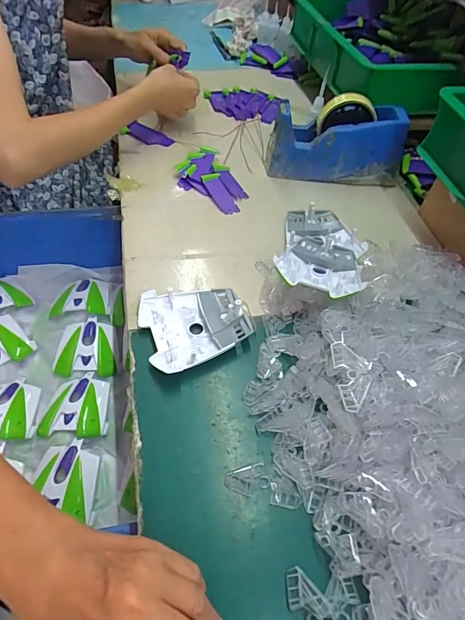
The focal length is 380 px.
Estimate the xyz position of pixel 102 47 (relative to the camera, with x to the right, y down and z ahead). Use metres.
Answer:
(-0.244, -0.494, 0.722)

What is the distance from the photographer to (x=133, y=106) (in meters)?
0.55

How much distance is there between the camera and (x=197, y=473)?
1.117 feet

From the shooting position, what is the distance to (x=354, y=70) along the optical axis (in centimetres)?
62.2

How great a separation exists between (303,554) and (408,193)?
0.54 meters

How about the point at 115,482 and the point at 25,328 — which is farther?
the point at 25,328

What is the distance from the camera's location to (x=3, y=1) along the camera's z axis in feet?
1.66

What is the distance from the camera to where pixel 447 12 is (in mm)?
723

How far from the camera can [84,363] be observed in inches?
23.23

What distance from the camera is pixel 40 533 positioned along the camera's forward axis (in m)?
0.25

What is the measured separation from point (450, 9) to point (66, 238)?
2.687 ft

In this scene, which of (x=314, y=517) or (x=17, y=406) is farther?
(x=17, y=406)

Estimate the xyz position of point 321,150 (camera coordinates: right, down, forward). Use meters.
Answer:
(0.132, -0.236, 0.568)

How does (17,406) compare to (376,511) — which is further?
(17,406)

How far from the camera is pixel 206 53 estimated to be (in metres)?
0.88

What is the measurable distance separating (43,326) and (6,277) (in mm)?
138

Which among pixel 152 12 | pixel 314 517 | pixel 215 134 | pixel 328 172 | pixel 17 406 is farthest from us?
pixel 152 12

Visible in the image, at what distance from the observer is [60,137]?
1.582ft

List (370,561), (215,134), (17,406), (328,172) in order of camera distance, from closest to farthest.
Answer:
(370,561) < (17,406) < (328,172) < (215,134)

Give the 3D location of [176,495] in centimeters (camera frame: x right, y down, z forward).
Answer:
(-4.8, 16.0, 33.0)

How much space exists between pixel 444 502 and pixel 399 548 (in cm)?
4.7

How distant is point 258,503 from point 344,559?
3.02 inches

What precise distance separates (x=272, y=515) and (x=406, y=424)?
0.14 meters
